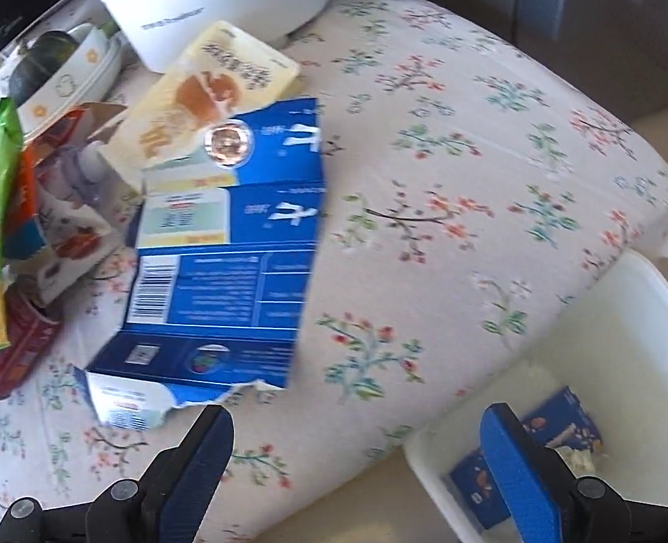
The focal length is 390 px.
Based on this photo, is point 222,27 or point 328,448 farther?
point 222,27

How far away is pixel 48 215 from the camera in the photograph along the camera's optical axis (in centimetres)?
22.5

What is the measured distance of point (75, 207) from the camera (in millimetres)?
236

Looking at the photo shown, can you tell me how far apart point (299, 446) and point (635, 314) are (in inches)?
10.87

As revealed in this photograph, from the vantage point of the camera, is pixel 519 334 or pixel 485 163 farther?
pixel 485 163

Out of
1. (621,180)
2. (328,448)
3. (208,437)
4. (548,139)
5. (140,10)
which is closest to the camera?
(208,437)

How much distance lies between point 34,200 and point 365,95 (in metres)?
0.246

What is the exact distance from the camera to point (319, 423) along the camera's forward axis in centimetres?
17.5

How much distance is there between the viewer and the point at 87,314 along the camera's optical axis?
240mm

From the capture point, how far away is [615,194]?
19.5cm

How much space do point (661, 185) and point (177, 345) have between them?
323 millimetres

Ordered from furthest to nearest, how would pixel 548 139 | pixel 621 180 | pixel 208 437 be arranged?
pixel 548 139, pixel 621 180, pixel 208 437

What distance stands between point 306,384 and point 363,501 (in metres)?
0.333

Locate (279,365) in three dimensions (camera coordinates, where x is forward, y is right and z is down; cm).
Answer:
(18.1, -2.6, 4.4)

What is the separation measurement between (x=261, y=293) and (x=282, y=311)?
1.6 cm

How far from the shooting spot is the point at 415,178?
0.228 m

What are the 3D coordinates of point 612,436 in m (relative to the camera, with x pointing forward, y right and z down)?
(0.300, 0.282, 0.162)

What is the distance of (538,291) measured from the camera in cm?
18.1

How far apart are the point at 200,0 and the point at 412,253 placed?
270 mm

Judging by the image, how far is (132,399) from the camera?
0.182 metres

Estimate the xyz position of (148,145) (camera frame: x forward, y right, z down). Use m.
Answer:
(0.266, -0.141, -0.098)

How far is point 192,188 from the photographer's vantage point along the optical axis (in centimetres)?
24.3
